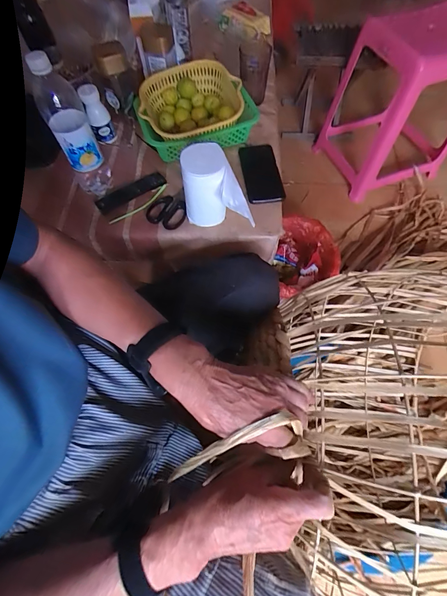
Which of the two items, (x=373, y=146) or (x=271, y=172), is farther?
(x=373, y=146)

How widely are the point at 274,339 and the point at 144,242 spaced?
333 millimetres

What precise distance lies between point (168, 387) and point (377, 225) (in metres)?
1.053

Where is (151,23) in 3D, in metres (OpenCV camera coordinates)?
(-0.156, -0.596, 0.660)

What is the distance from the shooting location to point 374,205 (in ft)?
3.749

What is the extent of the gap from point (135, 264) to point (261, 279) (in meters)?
0.310

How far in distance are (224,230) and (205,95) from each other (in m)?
0.371

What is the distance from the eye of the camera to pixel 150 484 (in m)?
0.416

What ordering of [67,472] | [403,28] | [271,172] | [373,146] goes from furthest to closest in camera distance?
[373,146]
[403,28]
[271,172]
[67,472]

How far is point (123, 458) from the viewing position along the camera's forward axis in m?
0.392

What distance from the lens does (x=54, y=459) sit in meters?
0.324

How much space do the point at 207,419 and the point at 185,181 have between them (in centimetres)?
37.6

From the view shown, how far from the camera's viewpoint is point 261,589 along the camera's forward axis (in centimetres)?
32.5

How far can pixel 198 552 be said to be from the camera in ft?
0.955

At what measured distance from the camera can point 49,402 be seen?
1.051 feet

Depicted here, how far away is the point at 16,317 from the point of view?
28.7cm

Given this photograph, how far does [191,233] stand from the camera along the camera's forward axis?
58.5 cm

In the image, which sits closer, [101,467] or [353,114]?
[101,467]

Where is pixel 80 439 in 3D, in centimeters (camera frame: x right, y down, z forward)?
(-16.9, 16.7, 35.9)

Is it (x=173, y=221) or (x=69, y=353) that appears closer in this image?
(x=69, y=353)

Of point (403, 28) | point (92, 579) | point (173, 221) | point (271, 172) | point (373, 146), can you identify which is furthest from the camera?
point (373, 146)

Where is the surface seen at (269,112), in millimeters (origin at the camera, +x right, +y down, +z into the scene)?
(113, -454, 740)

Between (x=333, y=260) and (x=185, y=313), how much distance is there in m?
0.517
